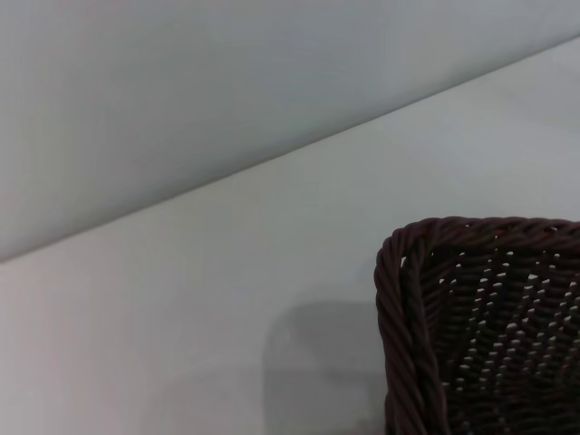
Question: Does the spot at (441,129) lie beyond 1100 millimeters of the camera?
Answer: No

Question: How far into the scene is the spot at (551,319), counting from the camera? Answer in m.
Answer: 0.256 meters

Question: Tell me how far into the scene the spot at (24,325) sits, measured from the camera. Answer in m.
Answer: 0.276 meters

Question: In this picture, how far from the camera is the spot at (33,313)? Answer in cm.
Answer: 28.2 centimeters

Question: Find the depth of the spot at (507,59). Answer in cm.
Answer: 58.8 centimeters

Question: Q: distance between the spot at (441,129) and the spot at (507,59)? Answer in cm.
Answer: 18.5 centimeters

